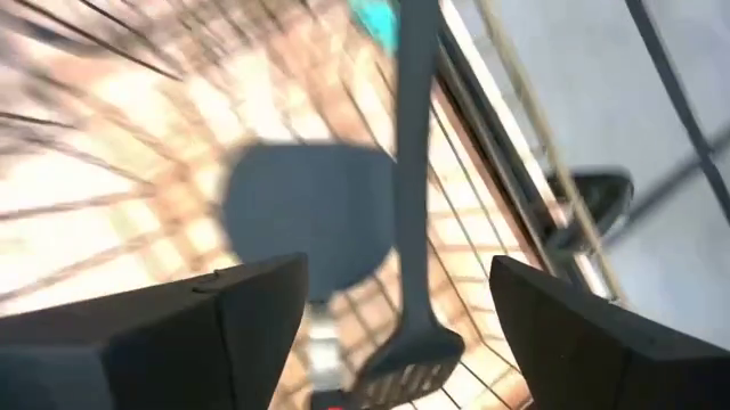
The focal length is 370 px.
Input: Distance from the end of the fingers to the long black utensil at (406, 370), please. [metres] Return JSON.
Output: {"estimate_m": 0.083}
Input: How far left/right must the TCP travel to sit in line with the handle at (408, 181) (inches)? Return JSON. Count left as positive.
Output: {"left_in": -0.4}
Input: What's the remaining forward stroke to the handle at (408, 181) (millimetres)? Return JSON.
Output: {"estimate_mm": 82}
